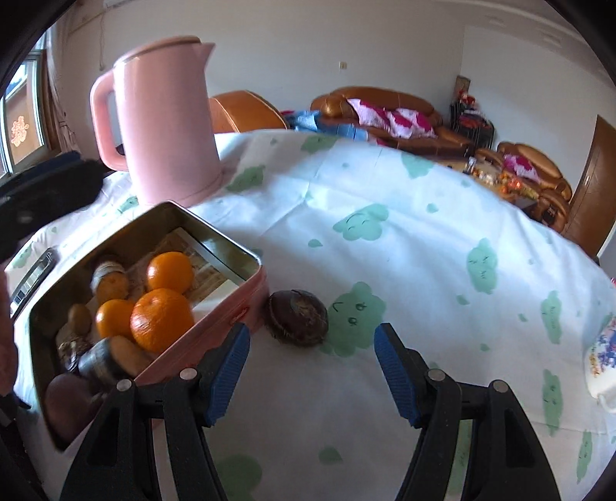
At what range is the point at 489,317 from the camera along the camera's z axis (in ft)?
0.552

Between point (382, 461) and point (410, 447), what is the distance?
2.0 cm

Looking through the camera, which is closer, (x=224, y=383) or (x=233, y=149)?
(x=224, y=383)

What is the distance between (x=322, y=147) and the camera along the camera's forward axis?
0.290 m

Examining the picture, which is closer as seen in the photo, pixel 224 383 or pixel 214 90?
pixel 224 383

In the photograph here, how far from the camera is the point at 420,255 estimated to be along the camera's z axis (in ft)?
0.714

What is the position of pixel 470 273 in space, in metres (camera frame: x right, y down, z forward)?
(0.167, 0.009, 0.206)

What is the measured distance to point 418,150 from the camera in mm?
1966

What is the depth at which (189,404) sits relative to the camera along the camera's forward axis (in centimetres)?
5.6

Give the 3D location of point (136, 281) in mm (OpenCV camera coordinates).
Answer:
(-166, 16, 180)

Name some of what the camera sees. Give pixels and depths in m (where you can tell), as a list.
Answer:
- flowered ceramic dish [600, 365]
- pink metal tin [216, 320]: 0.119 m
- dark brown round fruit [298, 317]: 0.142 m

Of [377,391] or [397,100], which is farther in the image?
[397,100]

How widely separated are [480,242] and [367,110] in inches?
89.24

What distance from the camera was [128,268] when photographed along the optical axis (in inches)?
7.48

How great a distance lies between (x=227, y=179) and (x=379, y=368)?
12.45 inches

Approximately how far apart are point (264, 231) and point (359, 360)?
15.4 cm

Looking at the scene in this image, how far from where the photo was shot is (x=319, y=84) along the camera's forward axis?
2.038 metres

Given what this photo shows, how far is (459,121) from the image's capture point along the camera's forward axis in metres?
2.647
